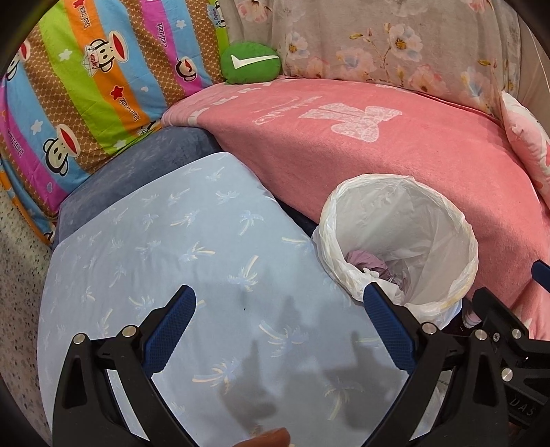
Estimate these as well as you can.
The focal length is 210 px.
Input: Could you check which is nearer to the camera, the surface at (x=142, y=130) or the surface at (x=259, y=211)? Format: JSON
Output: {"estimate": "surface at (x=259, y=211)"}
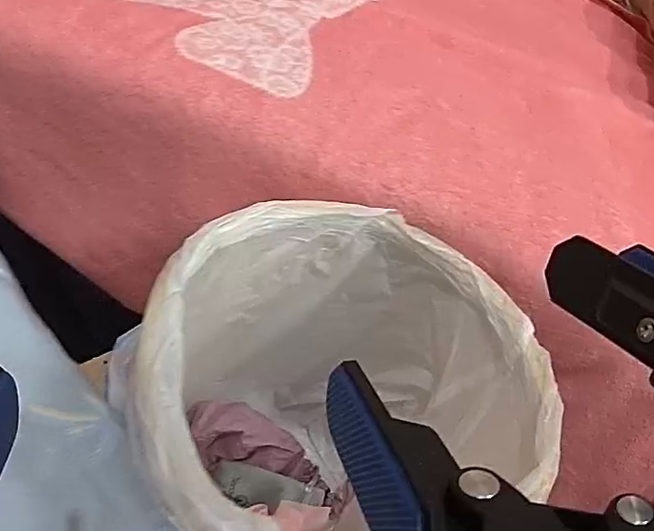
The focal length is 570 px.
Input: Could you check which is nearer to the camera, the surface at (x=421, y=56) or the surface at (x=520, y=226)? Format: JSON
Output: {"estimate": "surface at (x=520, y=226)"}
